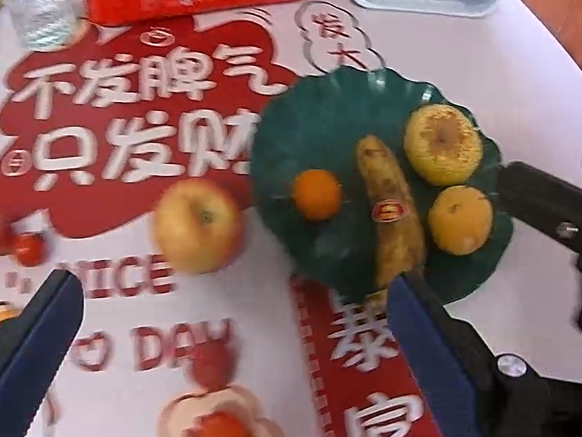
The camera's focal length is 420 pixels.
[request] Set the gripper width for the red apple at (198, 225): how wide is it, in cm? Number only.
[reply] 6.4
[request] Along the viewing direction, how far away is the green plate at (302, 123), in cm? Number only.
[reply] 37.3
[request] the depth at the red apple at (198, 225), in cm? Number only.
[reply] 27.3
